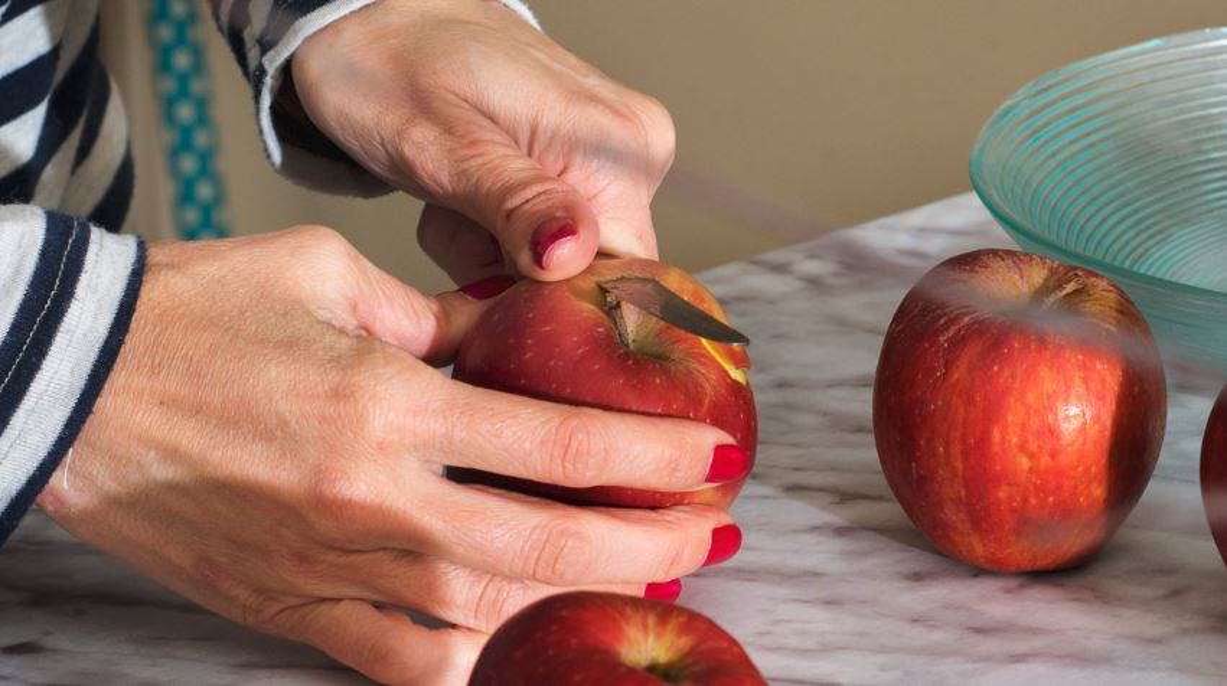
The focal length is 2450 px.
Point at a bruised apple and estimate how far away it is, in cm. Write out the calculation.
Pixel: (610, 368)
Edges: (475, 324), (754, 414)
Size in the image = sqrt((754 - 475)^2 + (414 - 324)^2) = 293 px
True size ≈ 7.2 cm
Distance from the camera = focal length * true size / size in the image = 2450 * 7.2 / 293 = 60.2 cm
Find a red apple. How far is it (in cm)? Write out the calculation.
Pixel: (1018, 408)
Edges: (1001, 250), (1033, 569)
Size in the image = sqrt((1033 - 1001)^2 + (569 - 250)^2) = 321 px
True size ≈ 8.0 cm
Distance from the camera = focal length * true size / size in the image = 2450 * 8.0 / 321 = 61.1 cm
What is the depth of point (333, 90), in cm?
70.2
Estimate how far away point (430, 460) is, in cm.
57.3
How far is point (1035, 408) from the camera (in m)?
0.600
